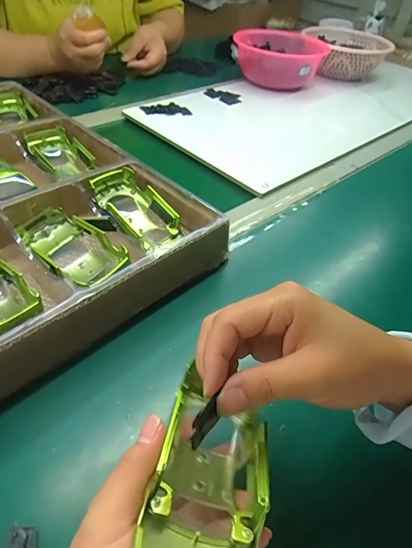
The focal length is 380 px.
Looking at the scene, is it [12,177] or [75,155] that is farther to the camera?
[75,155]

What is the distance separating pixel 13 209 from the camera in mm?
367

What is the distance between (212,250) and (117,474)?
0.24 meters

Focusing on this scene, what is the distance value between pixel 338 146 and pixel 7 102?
75.5 cm

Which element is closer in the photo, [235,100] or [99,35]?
[99,35]

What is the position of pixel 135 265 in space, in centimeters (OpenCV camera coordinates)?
(-5.9, -0.7, 31.8)

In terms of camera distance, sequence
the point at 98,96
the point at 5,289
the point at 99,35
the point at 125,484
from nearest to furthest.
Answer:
the point at 125,484 → the point at 5,289 → the point at 99,35 → the point at 98,96

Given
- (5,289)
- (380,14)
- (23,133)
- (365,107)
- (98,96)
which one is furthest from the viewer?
(380,14)

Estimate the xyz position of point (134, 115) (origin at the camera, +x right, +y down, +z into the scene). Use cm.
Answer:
(-12.1, -26.9, 64.2)

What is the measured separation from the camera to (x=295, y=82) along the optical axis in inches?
29.48

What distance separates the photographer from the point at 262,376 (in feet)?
0.61

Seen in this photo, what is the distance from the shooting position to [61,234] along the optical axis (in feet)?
1.26

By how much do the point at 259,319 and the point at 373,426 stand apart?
109 mm

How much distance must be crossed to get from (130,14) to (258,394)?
3.029ft

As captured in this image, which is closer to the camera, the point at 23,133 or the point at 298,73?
the point at 23,133

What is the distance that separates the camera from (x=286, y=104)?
81.7cm

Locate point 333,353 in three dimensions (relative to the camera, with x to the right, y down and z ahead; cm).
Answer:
(6.1, 3.8, 18.3)

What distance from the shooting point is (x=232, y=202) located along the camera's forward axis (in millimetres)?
554

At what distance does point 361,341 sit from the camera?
0.633 feet

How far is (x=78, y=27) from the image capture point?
62.8 centimetres

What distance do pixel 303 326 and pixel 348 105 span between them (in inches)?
32.91

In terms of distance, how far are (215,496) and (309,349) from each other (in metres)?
0.09

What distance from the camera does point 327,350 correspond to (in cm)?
18.3
